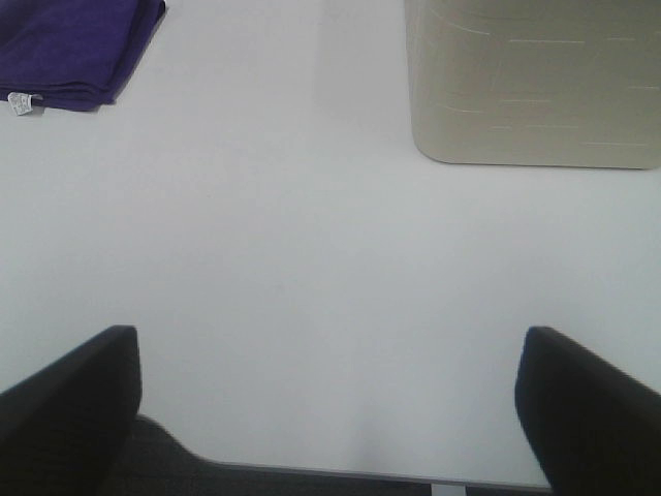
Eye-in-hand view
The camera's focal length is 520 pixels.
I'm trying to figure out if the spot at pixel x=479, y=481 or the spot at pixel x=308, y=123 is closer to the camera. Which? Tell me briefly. That's the spot at pixel x=479, y=481.
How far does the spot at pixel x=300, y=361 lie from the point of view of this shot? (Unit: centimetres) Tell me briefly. Maybe 33.8 cm.
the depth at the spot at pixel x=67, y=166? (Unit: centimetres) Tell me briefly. The depth is 43.0 cm.
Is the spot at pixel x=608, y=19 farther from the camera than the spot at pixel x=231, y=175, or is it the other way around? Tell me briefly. Looks like the spot at pixel x=231, y=175.
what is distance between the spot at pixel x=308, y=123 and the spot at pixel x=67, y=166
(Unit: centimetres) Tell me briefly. Roughly 20.3 cm.
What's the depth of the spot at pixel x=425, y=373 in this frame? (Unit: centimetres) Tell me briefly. 33.2 cm, roughly.
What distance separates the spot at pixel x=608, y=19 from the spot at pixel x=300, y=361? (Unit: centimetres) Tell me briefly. It comes to 27.3 cm.
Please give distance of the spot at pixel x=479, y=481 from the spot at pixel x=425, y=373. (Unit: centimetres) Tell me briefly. Estimated: 6.6 cm.
